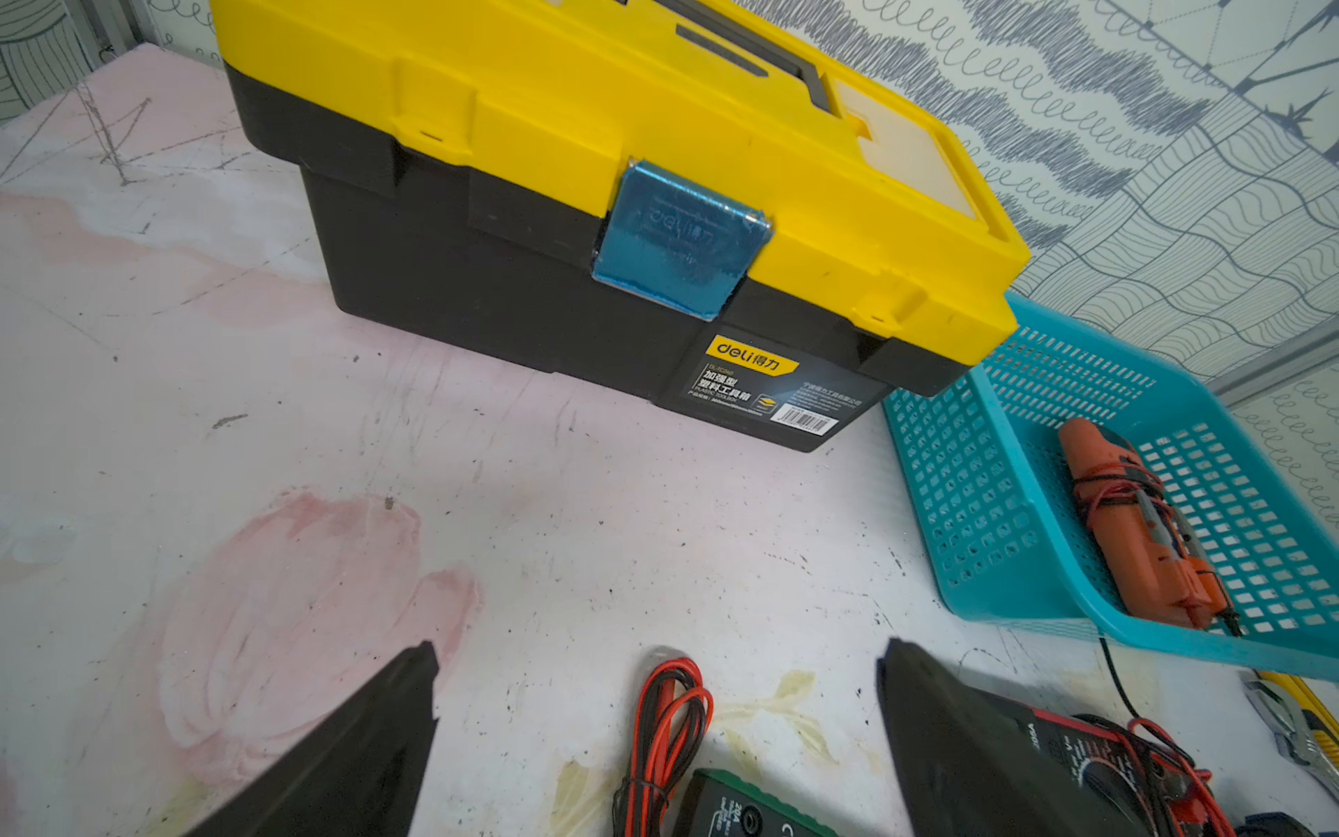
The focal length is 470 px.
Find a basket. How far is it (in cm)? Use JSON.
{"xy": [1020, 568], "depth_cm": 26.3}
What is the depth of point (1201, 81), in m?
0.36
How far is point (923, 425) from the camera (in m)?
0.36
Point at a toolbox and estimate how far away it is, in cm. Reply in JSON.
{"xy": [616, 193], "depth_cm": 19.2}
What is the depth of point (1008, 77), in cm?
36.7
